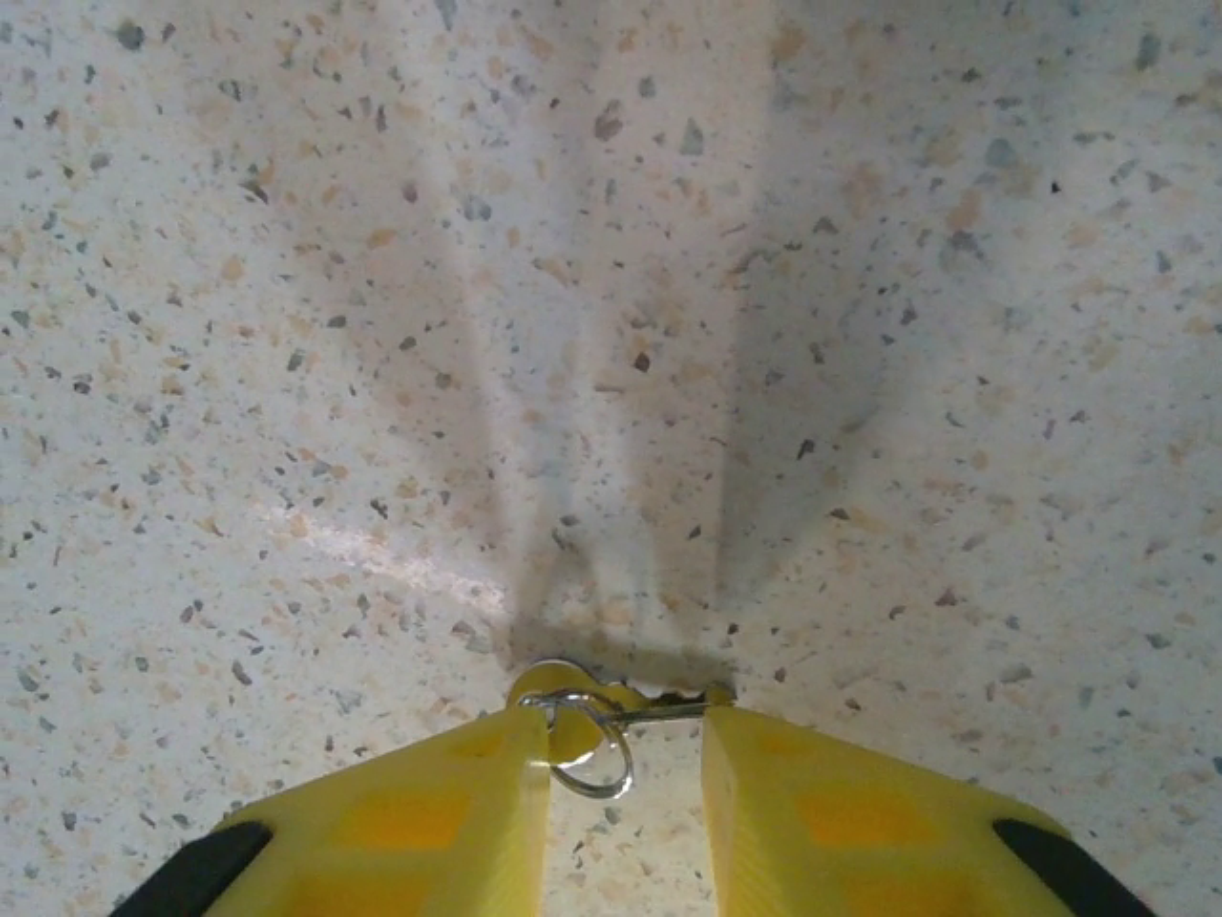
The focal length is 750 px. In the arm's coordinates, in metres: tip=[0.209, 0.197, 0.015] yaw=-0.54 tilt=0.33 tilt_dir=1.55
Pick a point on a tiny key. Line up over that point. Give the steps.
Tiny key: at (611, 711)
Spot straight below the gripper: (633, 717)
Offset right in the image ≈ -0.003 m
Offset up in the image ≈ 0.001 m
Image right, in the arm's axes = (cos(yaw), sin(yaw)) = (cos(-0.54), sin(-0.54)) = (0.858, -0.514)
Image up, in the arm's axes = (-sin(yaw), cos(yaw)) = (0.514, 0.858)
Move = offset right × image right + offset up × image up = -0.003 × (0.858, -0.514) + 0.001 × (0.514, 0.858) = (-0.002, 0.002) m
Goal = tip + move = (0.209, 0.197) + (-0.002, 0.002) = (0.207, 0.199) m
Length of the move = √((-0.002)² + 0.002²) = 0.003 m
Lined up before moving (within 0.02 m)? 0.003 < 0.02, so yes
